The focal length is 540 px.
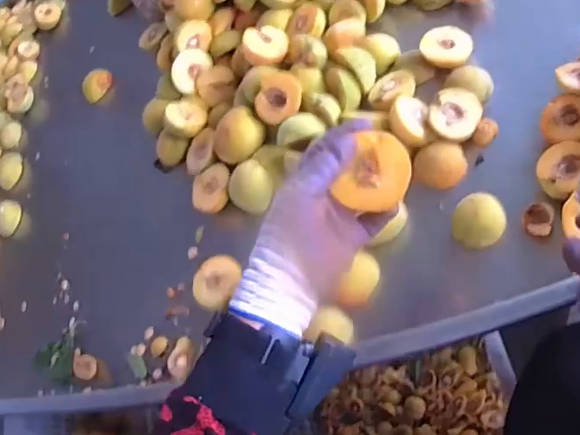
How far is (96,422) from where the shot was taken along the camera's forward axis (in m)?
0.943

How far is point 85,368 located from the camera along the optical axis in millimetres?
648

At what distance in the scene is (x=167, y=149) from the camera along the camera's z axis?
2.450ft

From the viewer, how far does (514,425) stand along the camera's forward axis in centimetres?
54.7

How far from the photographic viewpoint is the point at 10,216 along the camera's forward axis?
84.6cm

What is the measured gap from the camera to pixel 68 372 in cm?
65.1

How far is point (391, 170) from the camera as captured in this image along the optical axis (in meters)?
0.399

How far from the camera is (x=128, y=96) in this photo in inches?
36.49
